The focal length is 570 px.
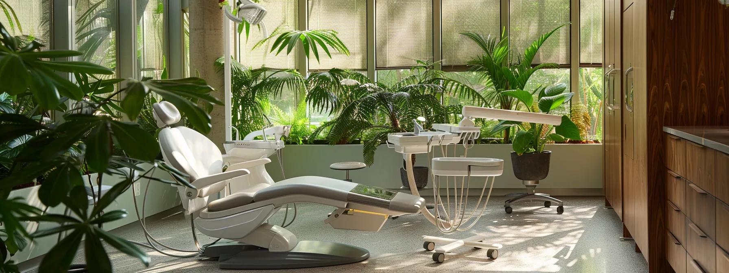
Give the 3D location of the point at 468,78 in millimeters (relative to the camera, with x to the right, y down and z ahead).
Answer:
(1159, -651, 6340)

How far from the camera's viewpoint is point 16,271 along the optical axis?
1214mm

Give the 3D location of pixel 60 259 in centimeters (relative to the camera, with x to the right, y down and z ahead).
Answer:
(-51, 21, 95)

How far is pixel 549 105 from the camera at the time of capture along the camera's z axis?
4.98 m

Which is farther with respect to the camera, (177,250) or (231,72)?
(231,72)

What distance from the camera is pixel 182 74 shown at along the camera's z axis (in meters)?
5.74

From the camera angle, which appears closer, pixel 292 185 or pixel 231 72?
pixel 292 185

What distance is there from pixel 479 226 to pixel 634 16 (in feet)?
6.22

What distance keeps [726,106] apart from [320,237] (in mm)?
2607

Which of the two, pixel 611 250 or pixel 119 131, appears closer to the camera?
pixel 119 131

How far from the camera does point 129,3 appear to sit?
4.95m

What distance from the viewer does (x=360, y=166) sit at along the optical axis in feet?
16.1

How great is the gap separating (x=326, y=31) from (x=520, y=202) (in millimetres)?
2804

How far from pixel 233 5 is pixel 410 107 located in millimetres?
2619

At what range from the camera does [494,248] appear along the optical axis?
3379 mm

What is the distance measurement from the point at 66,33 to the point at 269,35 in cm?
265

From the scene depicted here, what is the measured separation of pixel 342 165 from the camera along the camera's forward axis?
4.94m

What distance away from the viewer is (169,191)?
16.0 ft

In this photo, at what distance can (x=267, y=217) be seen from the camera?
3289 mm

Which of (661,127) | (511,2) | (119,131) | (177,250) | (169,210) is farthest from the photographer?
(511,2)

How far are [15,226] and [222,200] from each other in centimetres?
236

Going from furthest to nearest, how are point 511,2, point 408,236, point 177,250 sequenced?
point 511,2 > point 408,236 > point 177,250

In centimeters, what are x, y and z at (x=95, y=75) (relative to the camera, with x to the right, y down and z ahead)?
(-219, -50, 463)
